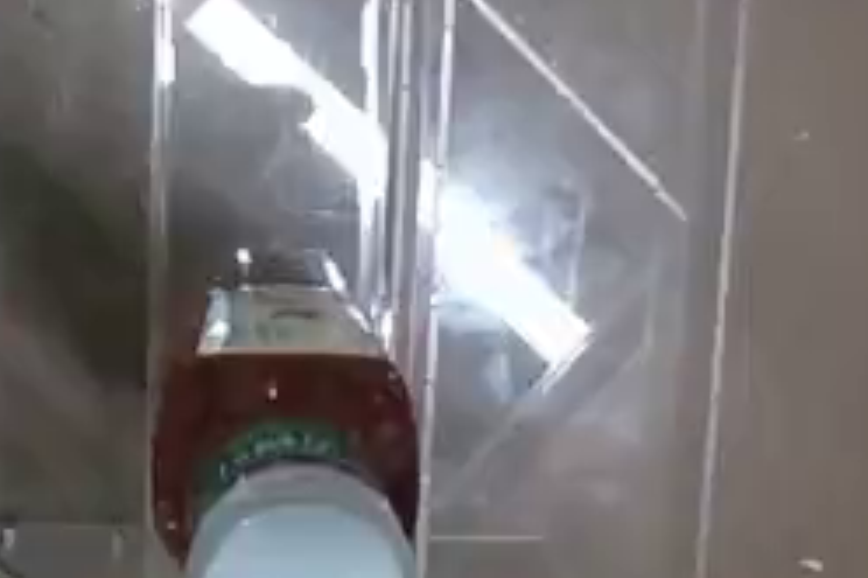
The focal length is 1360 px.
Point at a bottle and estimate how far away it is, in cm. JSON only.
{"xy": [285, 450], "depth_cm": 26.6}
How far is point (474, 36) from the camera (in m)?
0.502
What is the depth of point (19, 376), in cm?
50.9
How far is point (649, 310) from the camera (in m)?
0.520
